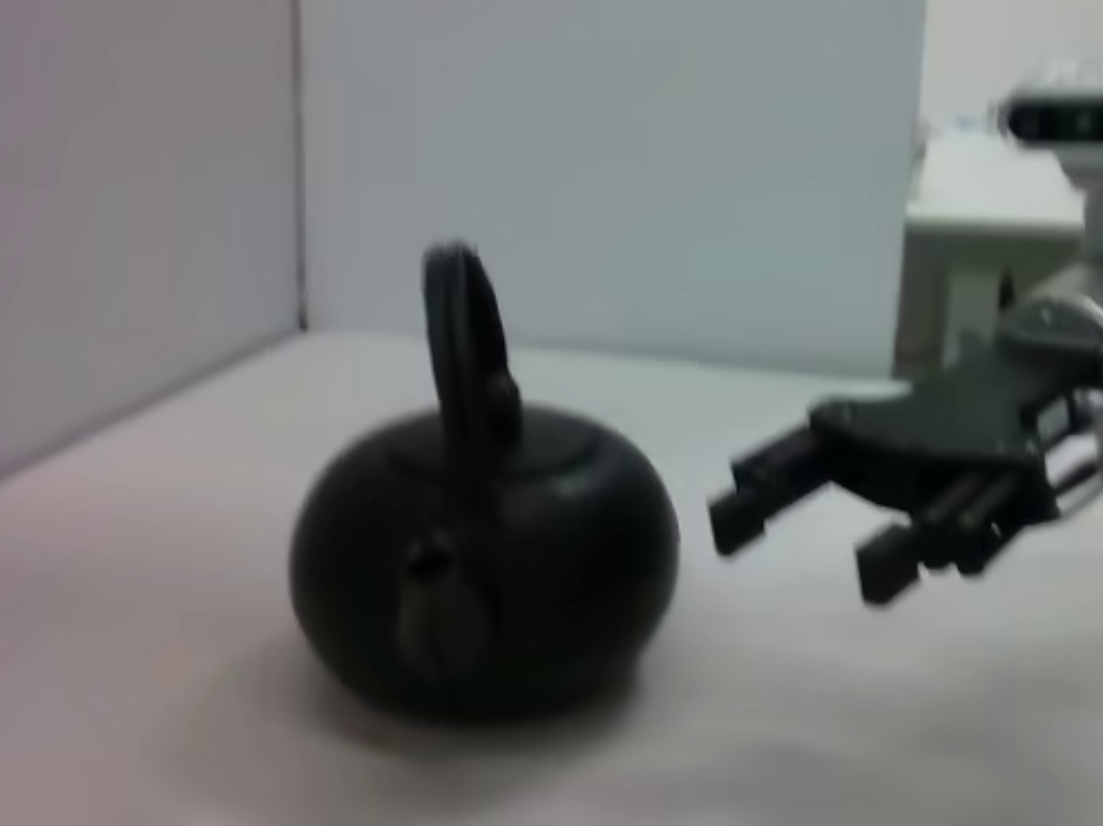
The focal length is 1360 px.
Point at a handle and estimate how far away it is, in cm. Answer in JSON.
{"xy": [478, 394], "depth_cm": 44.2}
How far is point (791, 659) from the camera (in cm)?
51.0
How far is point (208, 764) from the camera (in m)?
0.433
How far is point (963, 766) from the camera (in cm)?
44.5
